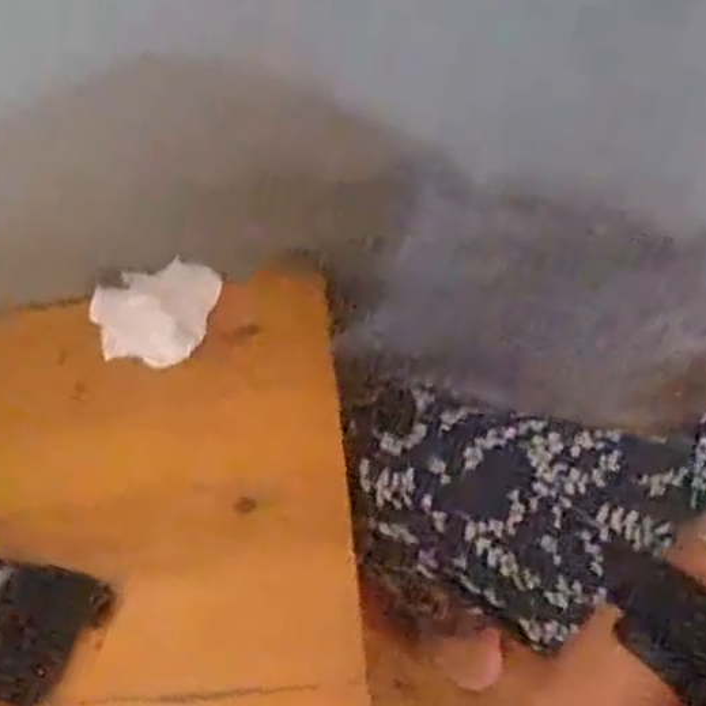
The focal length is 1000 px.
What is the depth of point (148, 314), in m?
0.60
